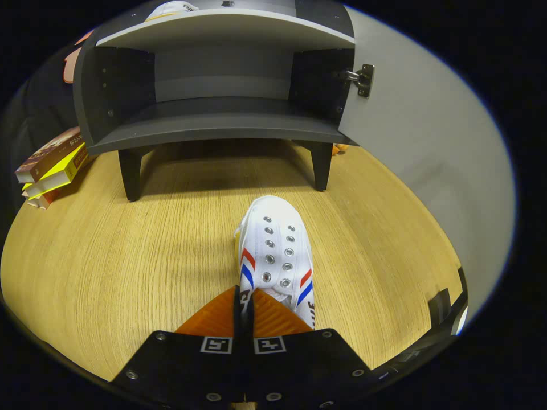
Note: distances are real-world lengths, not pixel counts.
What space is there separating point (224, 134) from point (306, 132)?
3.79 inches

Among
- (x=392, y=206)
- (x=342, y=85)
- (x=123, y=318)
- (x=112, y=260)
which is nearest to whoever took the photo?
(x=123, y=318)

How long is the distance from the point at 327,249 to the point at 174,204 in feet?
0.724

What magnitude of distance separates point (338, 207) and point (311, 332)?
0.252 m

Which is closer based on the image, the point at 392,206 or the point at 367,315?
the point at 367,315

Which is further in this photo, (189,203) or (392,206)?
(392,206)

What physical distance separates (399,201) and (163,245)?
455mm

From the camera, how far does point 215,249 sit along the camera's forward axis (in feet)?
0.653

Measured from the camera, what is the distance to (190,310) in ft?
0.462

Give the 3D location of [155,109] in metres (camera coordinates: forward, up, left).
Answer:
(0.237, 0.199, 0.196)

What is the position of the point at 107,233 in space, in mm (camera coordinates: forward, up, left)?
(177, -43, 224)

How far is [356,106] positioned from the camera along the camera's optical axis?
19.1 centimetres

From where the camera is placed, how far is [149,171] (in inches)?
11.12

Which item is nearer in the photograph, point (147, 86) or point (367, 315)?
point (367, 315)

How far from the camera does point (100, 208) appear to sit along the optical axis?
0.203m

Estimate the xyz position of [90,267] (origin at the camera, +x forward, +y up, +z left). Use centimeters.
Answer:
(13.5, -9.0, 22.5)

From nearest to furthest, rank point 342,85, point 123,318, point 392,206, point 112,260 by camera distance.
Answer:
point 123,318 → point 112,260 → point 342,85 → point 392,206

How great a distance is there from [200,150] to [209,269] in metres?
0.288

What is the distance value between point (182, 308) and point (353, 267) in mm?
207

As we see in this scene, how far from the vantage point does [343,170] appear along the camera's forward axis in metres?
0.395

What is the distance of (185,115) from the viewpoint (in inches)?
7.93

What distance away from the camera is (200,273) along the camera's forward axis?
17.4 cm

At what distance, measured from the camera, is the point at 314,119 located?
0.260m
